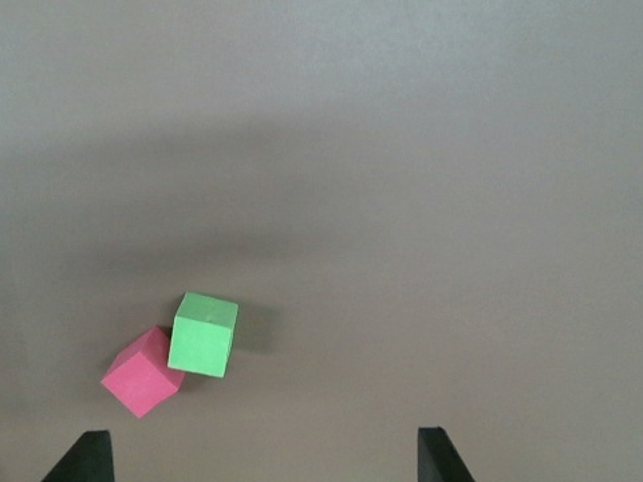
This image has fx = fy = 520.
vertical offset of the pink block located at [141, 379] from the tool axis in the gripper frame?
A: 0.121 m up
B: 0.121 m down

B: 0.121 m down

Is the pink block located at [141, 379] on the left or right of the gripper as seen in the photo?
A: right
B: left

B: left

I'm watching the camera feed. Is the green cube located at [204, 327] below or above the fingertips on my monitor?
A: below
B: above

B: above

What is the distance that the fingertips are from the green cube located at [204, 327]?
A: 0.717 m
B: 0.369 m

B: 0.369 m

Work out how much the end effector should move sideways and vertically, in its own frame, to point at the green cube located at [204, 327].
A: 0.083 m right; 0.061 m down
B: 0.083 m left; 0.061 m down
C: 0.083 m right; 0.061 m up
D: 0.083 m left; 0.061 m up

B: 0.083 m left; 0.061 m down

